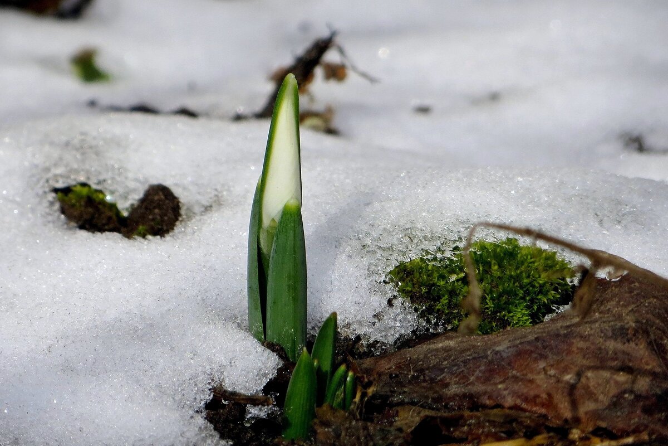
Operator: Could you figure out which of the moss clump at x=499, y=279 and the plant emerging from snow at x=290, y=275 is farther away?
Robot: moss clump
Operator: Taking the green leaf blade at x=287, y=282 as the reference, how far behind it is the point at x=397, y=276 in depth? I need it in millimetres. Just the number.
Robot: 41
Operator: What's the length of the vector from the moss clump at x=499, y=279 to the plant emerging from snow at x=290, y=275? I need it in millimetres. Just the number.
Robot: 72
